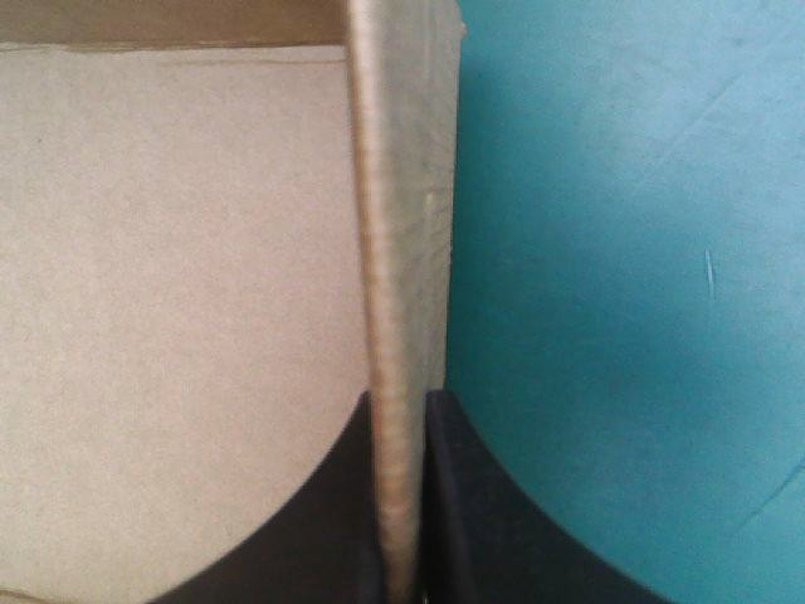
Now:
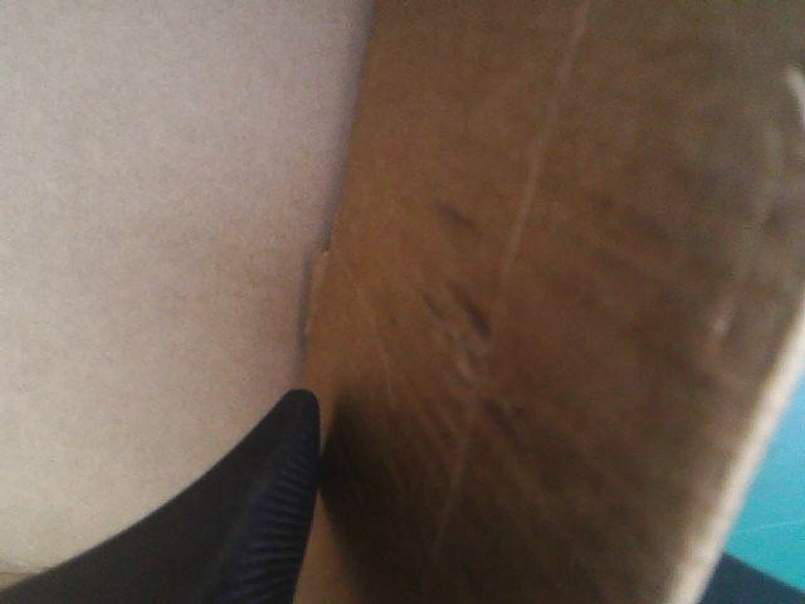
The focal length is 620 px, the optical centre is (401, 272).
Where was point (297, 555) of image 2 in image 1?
on the gripper
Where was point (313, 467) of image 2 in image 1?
on the gripper
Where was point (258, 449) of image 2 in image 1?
on the gripper
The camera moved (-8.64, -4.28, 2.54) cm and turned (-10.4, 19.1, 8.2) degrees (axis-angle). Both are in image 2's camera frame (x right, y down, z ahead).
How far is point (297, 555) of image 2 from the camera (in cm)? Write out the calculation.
Match in image 1: it moves with the camera, so can't triangulate
Estimated depth ≈ 10.4 cm
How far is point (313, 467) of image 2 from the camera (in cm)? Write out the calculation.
Match in image 1: it moves with the camera, so can't triangulate
Estimated depth ≈ 11.2 cm
